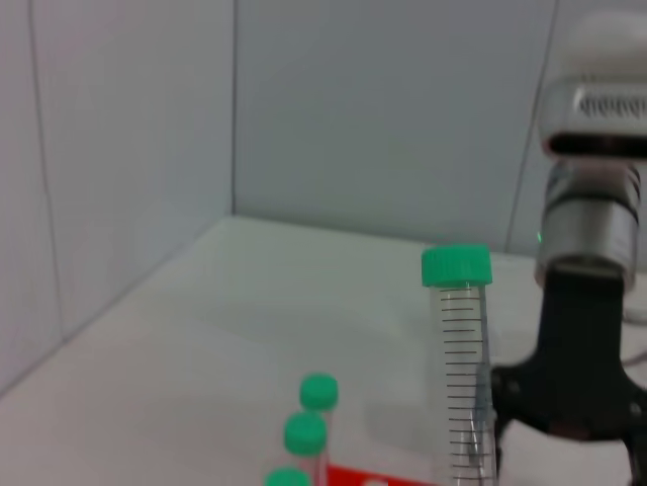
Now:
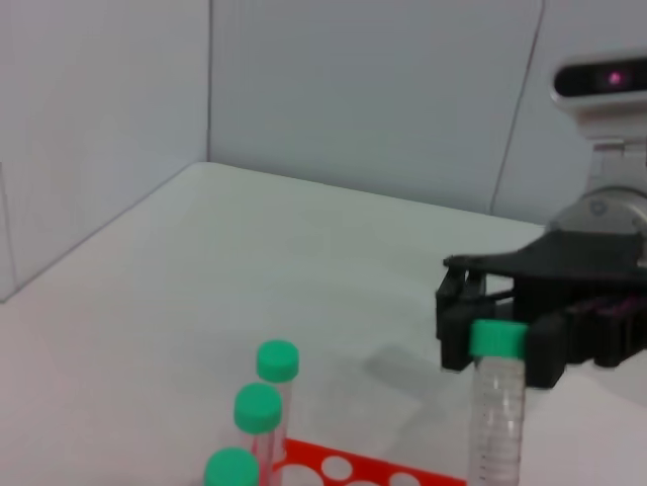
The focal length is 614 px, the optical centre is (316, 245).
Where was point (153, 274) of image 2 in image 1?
[189, 322]
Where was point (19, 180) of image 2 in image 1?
[68, 239]
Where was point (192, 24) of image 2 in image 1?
[216, 90]
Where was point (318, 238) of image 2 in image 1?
[342, 282]
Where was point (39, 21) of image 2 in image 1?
[86, 96]
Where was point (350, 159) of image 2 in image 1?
[367, 206]
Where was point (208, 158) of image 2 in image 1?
[233, 209]
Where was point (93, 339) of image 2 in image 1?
[138, 385]
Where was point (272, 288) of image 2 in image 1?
[301, 330]
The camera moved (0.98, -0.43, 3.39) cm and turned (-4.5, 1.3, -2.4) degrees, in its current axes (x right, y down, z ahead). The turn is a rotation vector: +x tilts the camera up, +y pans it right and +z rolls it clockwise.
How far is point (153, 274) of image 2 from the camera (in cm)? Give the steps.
In image 1: (189, 322)
Lens distortion: small
With the camera's turn undone = (189, 322) rotated by (4.5, -1.3, 2.4) degrees = (173, 268)
Disparity in x = 173 − 153 = 20 px
Pixels from centre = 173 − 316 = -143 px
Depth = (focal length × move right − pixels from centre × move ahead) ÷ disparity = (614 × 0.98 − (-143) × 3.39) ÷ 20 = (601.72 − (-484.77)) ÷ 20 = 1086.49 ÷ 20 = 54.3 cm
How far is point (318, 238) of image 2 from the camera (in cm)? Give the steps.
In image 1: (342, 282)
Lens distortion: small
With the camera's turn undone = (342, 282) rotated by (4.5, -1.3, 2.4) degrees = (327, 234)
Disparity in x = 327 − 318 = 9 px, too small to triangulate
Depth by eye ≈ 66.0 cm
